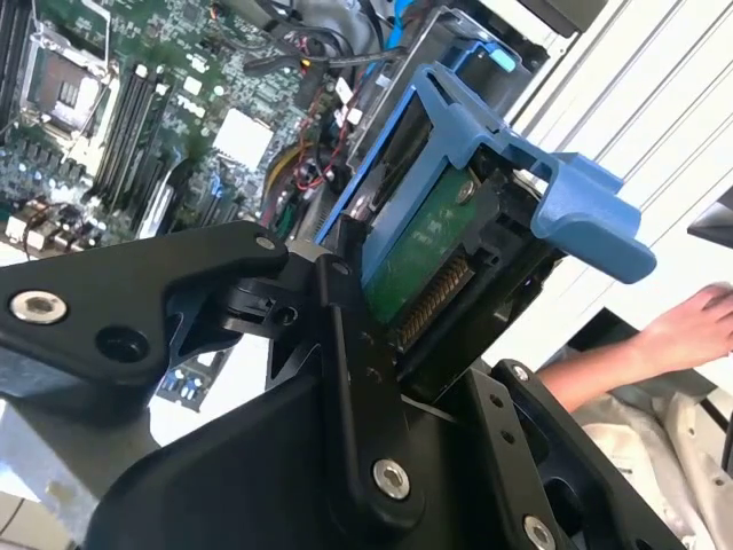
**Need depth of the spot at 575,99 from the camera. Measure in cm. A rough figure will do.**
Depth: 42 cm.

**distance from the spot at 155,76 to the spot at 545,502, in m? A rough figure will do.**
0.44 m

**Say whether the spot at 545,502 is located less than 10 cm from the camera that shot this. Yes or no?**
Yes

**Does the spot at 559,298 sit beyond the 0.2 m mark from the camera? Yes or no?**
Yes

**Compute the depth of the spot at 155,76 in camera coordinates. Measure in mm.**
Roughly 399 mm.

